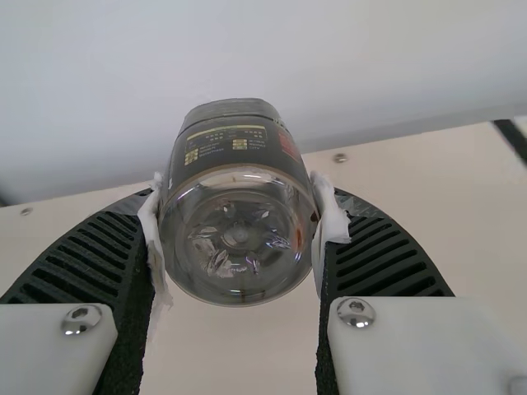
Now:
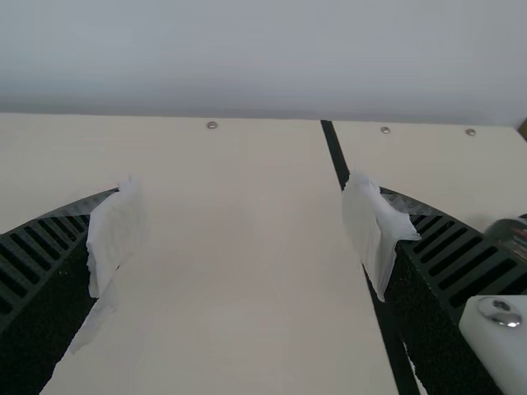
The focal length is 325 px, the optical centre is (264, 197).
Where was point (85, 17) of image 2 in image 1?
[181, 62]
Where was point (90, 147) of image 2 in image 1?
hidden
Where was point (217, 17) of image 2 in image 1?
[330, 17]
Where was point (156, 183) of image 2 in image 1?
hidden
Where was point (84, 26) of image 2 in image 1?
[181, 72]
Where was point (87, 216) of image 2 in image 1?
on the gripper
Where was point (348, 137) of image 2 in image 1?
out of view
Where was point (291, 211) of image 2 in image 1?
[490, 272]
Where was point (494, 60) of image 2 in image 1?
out of view
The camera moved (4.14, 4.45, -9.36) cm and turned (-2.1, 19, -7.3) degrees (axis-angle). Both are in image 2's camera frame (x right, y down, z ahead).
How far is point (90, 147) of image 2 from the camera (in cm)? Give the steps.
Same point in image 1: hidden, so can't triangulate
Depth ~ 41.5 cm
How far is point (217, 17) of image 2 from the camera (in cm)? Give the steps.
Same point in image 1: (330, 17)
Lens distortion: small
With the camera's turn undone = (330, 17) rotated by (2.1, -19, 7.3) degrees = (245, 9)
Parallax in x = 245 - 217 = 28 px
Pixels from centre = 245 - 264 = -19 px
Depth = (focal length * move right - pixels from centre * move ahead) / parallax = (325 * 4.14 - (-19) * (-9.36)) / 28 = (1345.5 - 177.84) / 28 = 1167.66 / 28 = 41.7 cm
